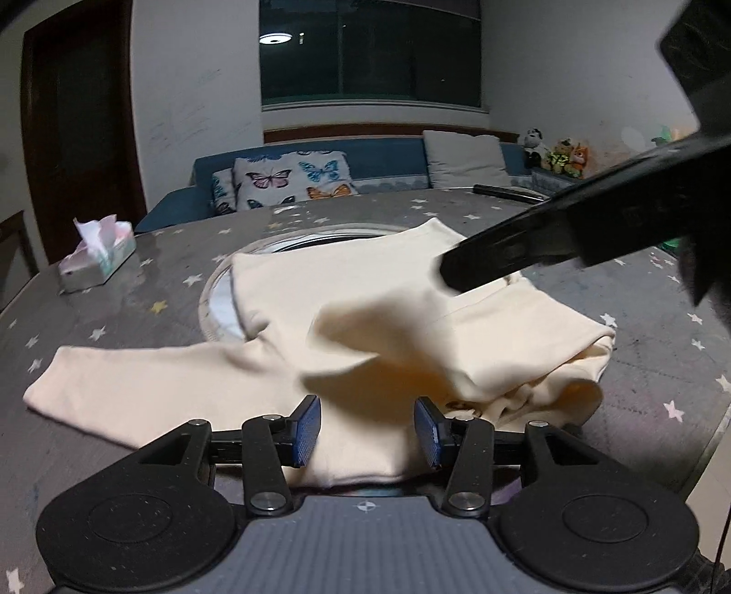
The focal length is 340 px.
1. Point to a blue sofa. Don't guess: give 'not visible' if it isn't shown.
(366, 169)
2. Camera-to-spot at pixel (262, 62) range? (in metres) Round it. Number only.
1.9
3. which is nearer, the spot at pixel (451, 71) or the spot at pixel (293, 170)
spot at pixel (293, 170)
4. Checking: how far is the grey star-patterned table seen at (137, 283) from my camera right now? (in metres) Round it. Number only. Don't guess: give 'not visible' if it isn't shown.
0.4
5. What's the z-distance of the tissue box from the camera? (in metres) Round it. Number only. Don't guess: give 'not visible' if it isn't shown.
0.3
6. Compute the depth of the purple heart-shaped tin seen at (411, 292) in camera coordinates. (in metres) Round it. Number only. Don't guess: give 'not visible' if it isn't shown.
not visible
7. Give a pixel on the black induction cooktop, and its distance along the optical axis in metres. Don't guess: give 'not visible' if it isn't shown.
not visible
